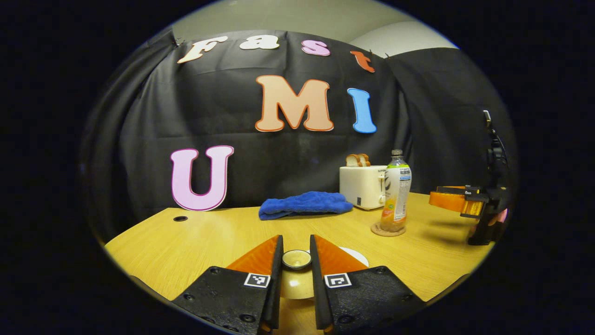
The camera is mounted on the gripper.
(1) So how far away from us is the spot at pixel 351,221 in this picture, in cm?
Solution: 38.2 cm
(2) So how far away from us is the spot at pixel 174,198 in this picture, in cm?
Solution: 45.4 cm
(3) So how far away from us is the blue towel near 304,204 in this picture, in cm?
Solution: 46.2 cm
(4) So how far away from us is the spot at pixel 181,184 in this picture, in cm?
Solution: 47.0 cm
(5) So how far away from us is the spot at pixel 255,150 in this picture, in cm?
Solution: 61.1 cm
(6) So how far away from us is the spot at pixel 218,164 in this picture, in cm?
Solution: 55.3 cm
